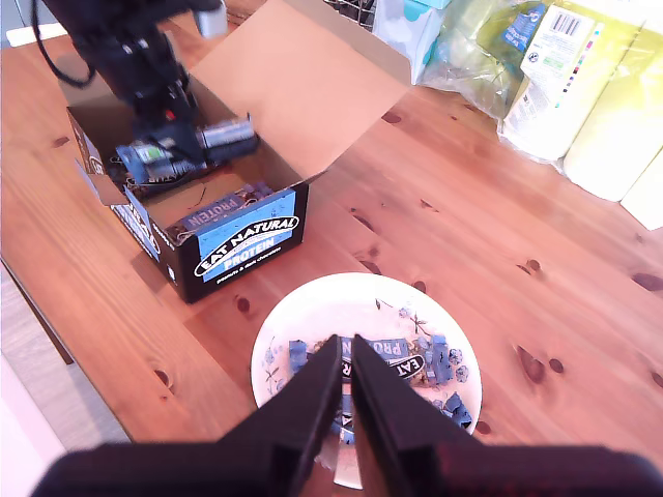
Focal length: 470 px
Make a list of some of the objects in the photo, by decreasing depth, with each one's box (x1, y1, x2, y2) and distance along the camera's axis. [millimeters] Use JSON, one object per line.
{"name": "light blue package", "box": [373, 0, 451, 84], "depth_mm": 732}
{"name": "cardboard snack box", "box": [62, 0, 409, 302], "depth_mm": 504}
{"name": "white plate", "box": [251, 273, 482, 489], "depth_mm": 464}

